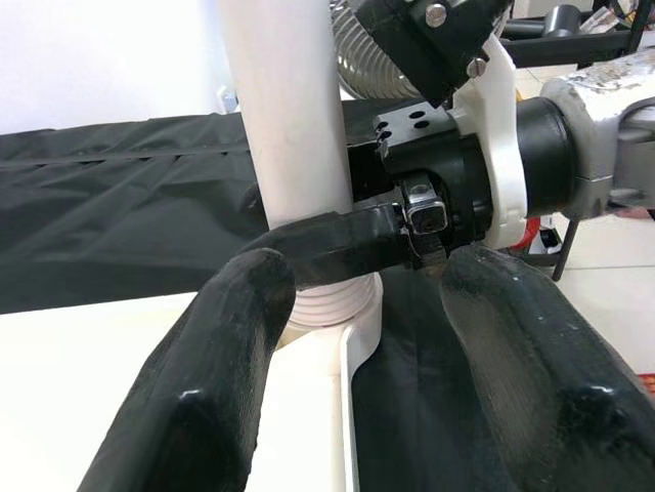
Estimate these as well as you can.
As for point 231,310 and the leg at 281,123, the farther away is the leg at 281,123.
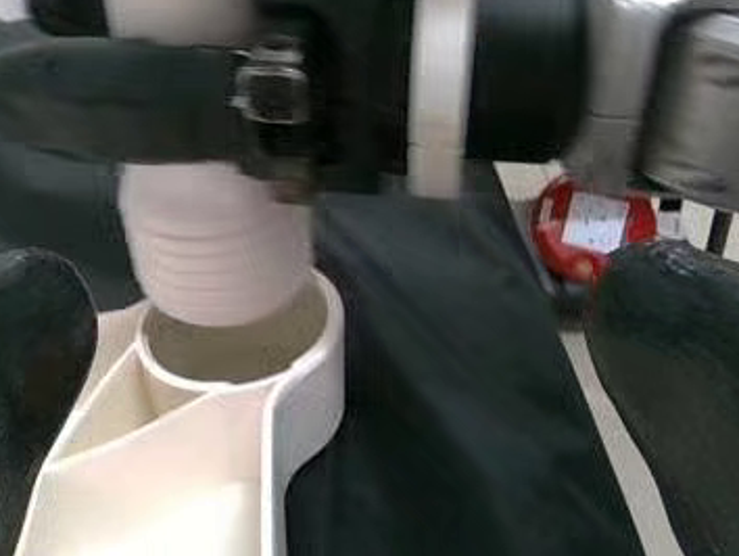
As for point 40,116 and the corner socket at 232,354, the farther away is the corner socket at 232,354.
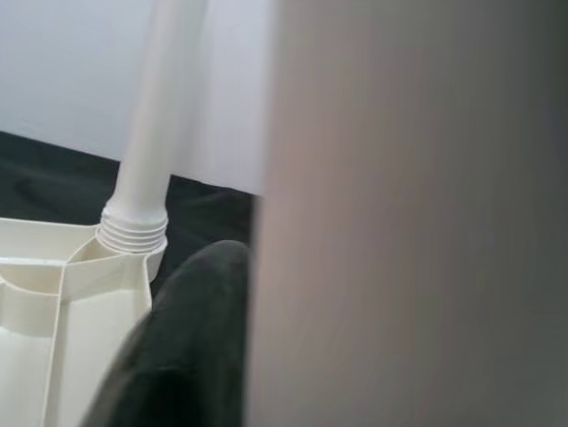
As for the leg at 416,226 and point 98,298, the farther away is point 98,298.
